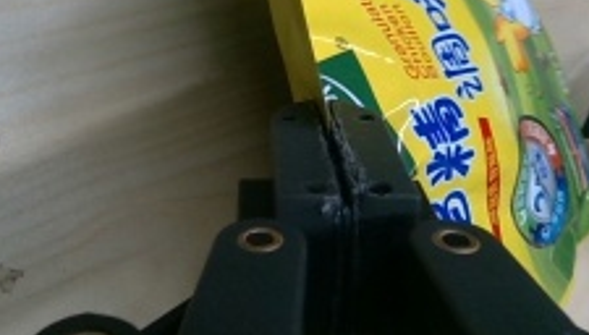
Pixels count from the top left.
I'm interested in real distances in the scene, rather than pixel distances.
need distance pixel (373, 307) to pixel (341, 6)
around 7.5 centimetres

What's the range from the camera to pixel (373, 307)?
around 8.6 centimetres

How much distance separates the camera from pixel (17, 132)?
around 11.8 centimetres

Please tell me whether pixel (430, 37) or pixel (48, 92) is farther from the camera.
pixel (430, 37)

